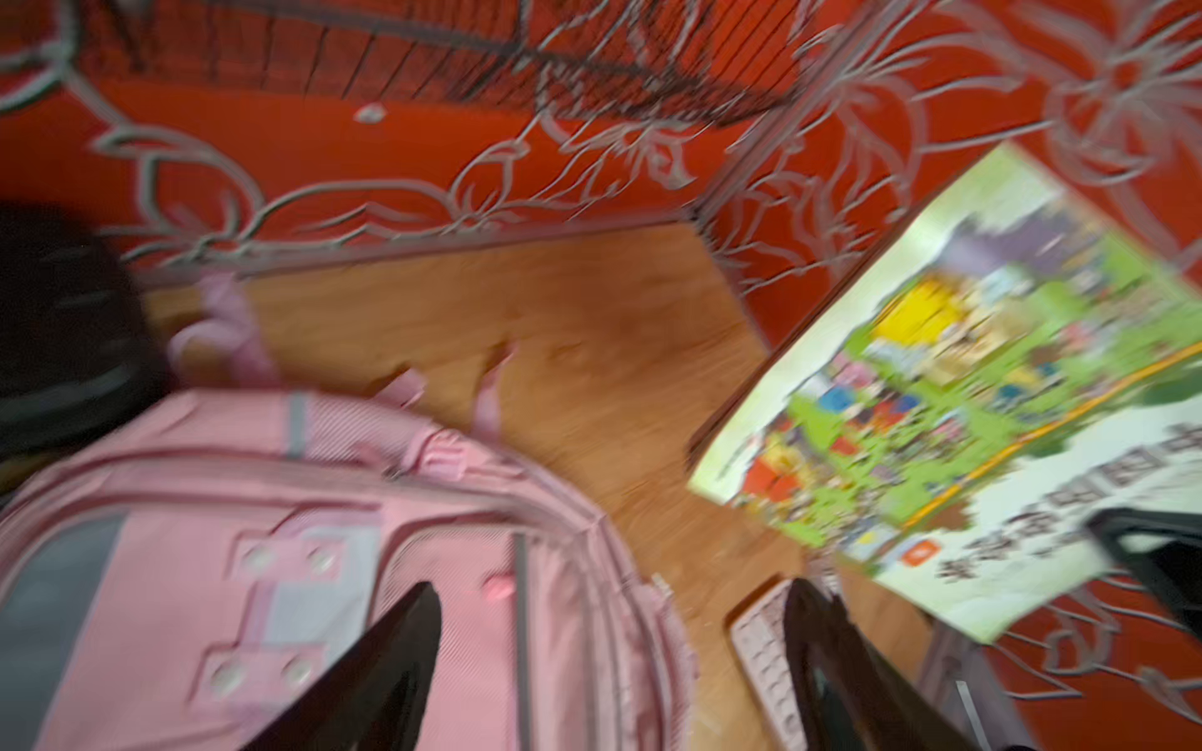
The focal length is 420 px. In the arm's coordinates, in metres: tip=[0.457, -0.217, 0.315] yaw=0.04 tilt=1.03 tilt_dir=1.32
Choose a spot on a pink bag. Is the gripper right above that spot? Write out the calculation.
Pink bag: at (206, 554)
Where the gripper would land: (437, 607)
Error right in the image ≈ -0.143 m
Error up in the image ≈ 0.027 m
Image right, in the arm's axes = (cos(yaw), sin(yaw)) = (cos(0.04), sin(0.04)) = (0.999, 0.040)
Image up, in the arm's axes = (-sin(yaw), cos(yaw)) = (-0.040, 0.999)
Move = error right · image right + error up · image up = -0.143 · (0.999, 0.040) + 0.027 · (-0.040, 0.999) = (-0.144, 0.021) m
Goal = tip + move = (0.457, -0.217) + (-0.144, 0.021) = (0.313, -0.196) m
Distance to move = √((-0.144)² + 0.021²) = 0.146 m
Lined up (within 0.02 m)? 0.146 ≥ 0.02, so no
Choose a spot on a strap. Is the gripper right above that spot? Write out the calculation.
Strap: at (227, 330)
Where the gripper would land: (437, 607)
Error right in the image ≈ -0.200 m
Error up in the image ≈ 0.189 m
Image right, in the arm's axes = (cos(yaw), sin(yaw)) = (cos(0.04), sin(0.04)) = (0.999, 0.040)
Image up, in the arm's axes = (-sin(yaw), cos(yaw)) = (-0.040, 0.999)
Move = error right · image right + error up · image up = -0.200 · (0.999, 0.040) + 0.189 · (-0.040, 0.999) = (-0.207, 0.181) m
Goal = tip + move = (0.457, -0.217) + (-0.207, 0.181) = (0.250, -0.036) m
Distance to move = √((-0.207)² + 0.181²) = 0.275 m
Lined up (within 0.02 m)? 0.275 ≥ 0.02, so no
